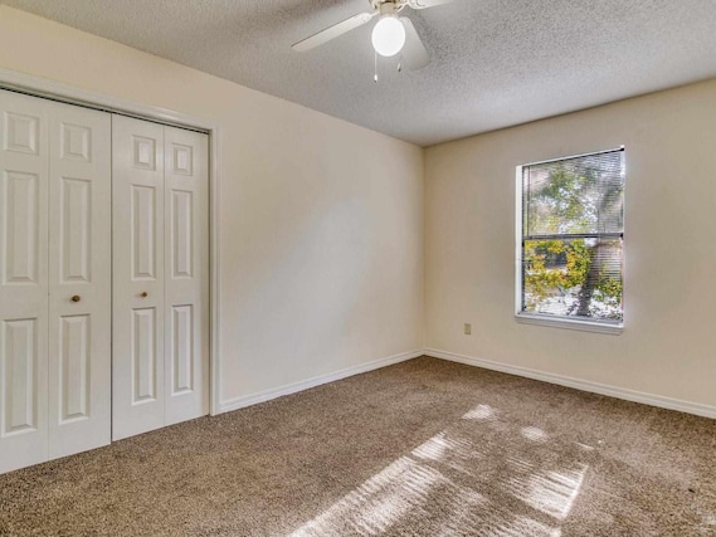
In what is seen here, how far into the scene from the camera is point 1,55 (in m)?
2.06

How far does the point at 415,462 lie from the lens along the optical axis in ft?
7.33

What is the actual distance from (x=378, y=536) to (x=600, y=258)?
2889 mm

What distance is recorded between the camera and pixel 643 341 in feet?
10.3

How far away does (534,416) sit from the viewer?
9.42 feet

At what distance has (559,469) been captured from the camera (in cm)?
215

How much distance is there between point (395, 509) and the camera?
181 centimetres

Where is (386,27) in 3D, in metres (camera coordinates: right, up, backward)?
(0.12, 1.01, -1.66)

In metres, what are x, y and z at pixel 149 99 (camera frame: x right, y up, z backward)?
(-1.34, 1.08, -2.55)

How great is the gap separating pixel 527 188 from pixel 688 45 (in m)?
1.65

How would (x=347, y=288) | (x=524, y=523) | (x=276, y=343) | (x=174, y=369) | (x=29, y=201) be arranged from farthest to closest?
(x=347, y=288) → (x=276, y=343) → (x=174, y=369) → (x=29, y=201) → (x=524, y=523)

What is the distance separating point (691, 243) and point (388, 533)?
2.92 metres

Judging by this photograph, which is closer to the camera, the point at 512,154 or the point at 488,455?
the point at 488,455

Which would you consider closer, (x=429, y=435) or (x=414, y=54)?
(x=414, y=54)

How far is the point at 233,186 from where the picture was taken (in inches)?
116

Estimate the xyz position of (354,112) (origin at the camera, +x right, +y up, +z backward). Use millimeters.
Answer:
(-33, 1383, -3513)

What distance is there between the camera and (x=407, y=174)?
4456mm

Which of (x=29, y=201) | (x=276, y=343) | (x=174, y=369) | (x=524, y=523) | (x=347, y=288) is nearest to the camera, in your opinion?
(x=524, y=523)

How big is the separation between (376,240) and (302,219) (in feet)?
3.25

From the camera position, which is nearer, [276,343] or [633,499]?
[633,499]

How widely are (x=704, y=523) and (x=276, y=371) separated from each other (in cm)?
266

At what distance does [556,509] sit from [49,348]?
275 cm

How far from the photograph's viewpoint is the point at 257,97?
3.08 m
